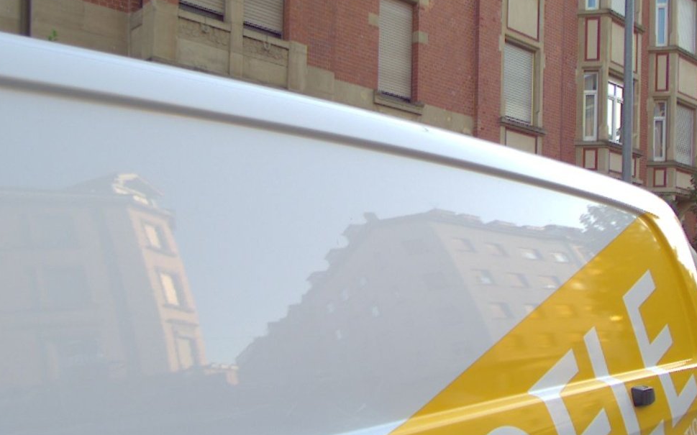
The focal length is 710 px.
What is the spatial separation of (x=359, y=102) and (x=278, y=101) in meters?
0.19

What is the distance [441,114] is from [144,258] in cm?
84

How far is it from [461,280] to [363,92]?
556 mm

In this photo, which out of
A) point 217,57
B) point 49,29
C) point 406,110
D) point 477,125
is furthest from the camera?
point 477,125

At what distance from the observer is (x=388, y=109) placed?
65.3 inches

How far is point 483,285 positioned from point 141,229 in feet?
3.09

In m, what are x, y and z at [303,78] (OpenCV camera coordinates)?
(-0.09, -0.26, 1.40)

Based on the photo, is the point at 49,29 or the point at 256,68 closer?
the point at 49,29

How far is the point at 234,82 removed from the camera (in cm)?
137

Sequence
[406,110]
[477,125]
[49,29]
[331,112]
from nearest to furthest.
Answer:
[49,29], [331,112], [406,110], [477,125]

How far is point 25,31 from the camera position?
112 centimetres

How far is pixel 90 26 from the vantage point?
110 centimetres

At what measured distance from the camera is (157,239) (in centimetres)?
115

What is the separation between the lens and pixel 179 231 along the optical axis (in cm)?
118

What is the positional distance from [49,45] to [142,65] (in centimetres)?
16

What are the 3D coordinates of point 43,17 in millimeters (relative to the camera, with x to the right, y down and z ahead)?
(-443, -277, 1059)

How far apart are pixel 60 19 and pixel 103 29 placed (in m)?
0.07

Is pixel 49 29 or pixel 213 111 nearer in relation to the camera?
pixel 49 29

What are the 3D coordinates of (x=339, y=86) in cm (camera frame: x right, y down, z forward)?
(-2, -25, 145)

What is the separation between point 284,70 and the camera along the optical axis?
1367 millimetres

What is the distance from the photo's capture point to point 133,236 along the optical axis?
1104 mm

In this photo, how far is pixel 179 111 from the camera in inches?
48.8
